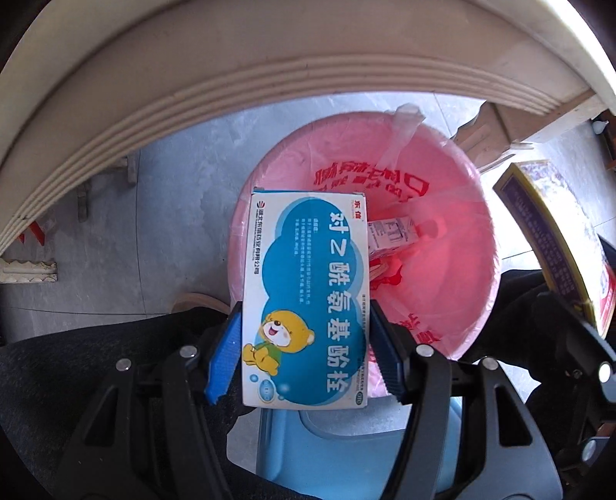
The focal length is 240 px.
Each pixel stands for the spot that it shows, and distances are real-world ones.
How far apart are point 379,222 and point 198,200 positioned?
0.37 meters

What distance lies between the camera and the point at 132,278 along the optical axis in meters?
0.46

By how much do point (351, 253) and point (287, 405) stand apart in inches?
3.08

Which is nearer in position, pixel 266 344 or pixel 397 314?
pixel 266 344

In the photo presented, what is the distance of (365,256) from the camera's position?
0.11m

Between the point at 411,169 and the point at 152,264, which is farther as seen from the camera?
the point at 152,264

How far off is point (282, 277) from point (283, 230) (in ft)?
0.07

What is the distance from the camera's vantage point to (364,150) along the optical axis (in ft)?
0.77

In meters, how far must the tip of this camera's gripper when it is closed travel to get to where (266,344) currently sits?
0.04

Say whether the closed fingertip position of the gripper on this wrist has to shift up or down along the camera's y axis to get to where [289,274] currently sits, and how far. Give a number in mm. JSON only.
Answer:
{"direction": "up", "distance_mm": 22}

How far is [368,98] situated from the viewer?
1.544ft

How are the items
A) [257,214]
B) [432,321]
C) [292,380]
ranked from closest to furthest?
[292,380] → [257,214] → [432,321]

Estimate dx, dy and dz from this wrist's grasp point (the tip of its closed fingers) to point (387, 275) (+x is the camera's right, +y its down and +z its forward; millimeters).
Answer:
(136, 14, 259)

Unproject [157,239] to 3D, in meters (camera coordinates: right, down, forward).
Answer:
(-0.340, -0.017, 0.458)

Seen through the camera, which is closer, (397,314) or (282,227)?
(282,227)

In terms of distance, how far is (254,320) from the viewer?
10.2 centimetres

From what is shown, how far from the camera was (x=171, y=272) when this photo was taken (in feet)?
1.49

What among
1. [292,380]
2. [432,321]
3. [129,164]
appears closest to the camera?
[292,380]

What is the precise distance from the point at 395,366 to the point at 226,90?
0.14 metres

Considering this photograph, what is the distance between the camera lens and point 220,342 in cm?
8.3

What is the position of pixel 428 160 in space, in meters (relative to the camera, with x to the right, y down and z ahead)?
(0.125, -0.091, 0.213)

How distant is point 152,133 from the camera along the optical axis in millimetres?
97

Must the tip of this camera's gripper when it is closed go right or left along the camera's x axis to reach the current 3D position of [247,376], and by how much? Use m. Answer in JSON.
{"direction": "left", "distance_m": 0.027}

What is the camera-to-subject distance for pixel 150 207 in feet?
1.52

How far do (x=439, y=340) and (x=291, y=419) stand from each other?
23.4cm

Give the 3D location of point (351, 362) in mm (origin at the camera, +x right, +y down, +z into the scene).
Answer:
(19, 52, 96)

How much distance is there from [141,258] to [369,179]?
1.681 feet
